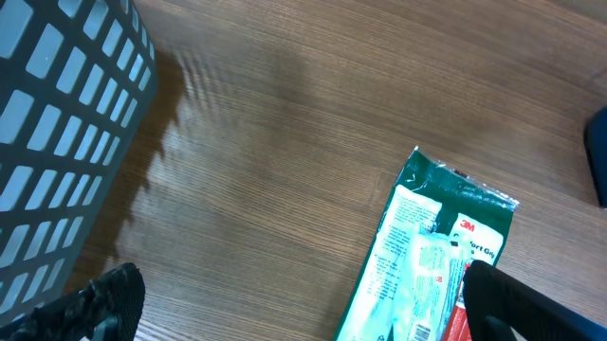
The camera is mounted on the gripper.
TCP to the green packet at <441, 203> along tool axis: 206 millimetres.
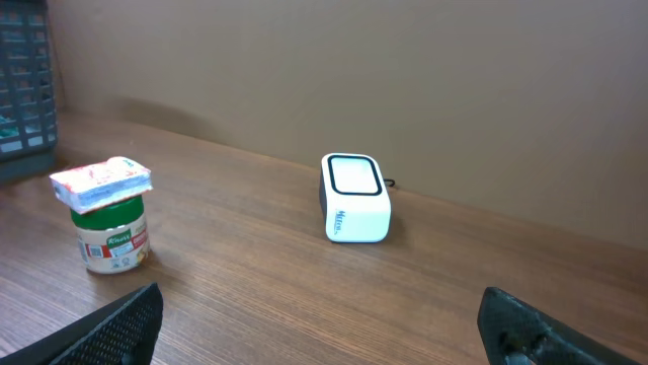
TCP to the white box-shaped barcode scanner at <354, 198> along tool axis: 326 millimetres.
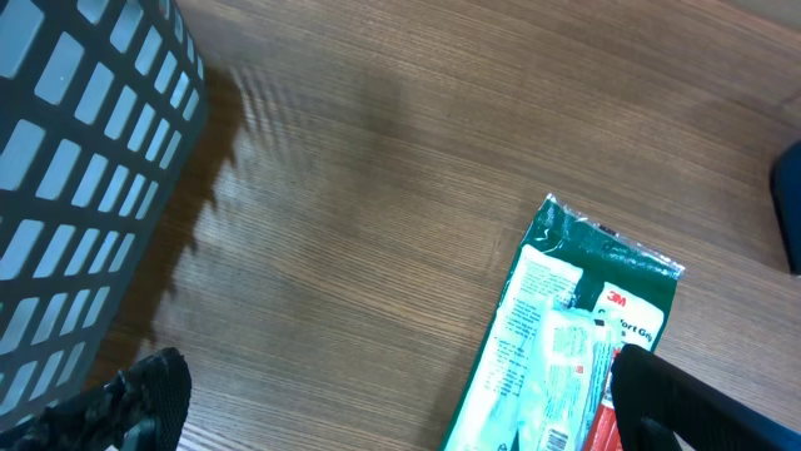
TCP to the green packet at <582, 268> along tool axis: 206 millimetres.
